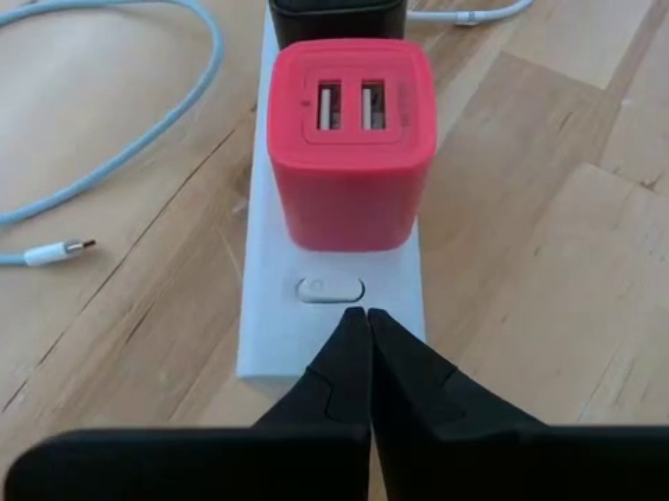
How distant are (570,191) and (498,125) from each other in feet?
0.118

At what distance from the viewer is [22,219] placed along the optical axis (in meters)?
0.177

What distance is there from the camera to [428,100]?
88mm

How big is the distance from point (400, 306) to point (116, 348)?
0.105 meters

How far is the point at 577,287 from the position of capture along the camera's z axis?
0.490ft

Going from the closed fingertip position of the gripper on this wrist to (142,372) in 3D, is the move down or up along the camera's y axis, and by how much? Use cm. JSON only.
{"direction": "down", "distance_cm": 2.2}

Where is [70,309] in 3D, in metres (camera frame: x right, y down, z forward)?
(-0.097, 0.022, 0.162)

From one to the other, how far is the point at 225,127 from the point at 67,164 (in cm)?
6.8

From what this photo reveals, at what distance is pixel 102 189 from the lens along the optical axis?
0.179 m

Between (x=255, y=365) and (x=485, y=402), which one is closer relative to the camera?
(x=485, y=402)

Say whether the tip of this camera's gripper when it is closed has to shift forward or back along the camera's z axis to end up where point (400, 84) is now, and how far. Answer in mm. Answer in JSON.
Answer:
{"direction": "back", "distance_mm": 20}

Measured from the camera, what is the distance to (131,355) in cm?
15.4

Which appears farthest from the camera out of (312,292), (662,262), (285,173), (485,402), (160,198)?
(160,198)

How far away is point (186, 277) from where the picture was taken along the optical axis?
16.3cm

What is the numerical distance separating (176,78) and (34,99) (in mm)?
66

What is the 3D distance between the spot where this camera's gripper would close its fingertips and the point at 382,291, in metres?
0.011

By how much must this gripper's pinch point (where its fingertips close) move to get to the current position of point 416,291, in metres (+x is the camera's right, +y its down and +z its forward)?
(0.012, -0.010, 0.001)

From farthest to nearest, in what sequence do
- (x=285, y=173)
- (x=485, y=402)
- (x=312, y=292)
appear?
(x=312, y=292) > (x=285, y=173) > (x=485, y=402)

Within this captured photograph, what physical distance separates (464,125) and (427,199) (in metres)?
0.035

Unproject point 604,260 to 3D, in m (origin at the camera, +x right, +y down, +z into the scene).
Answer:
(0.090, 0.004, 0.151)

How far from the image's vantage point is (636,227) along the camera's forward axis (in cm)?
15.5

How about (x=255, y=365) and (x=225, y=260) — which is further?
(x=225, y=260)

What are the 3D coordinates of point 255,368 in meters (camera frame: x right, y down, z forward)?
(-0.019, 0.028, 0.106)

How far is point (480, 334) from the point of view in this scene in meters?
0.147

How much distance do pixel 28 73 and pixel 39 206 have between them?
0.074 meters

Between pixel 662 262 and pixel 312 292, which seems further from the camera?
pixel 662 262

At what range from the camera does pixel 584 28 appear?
0.607 ft
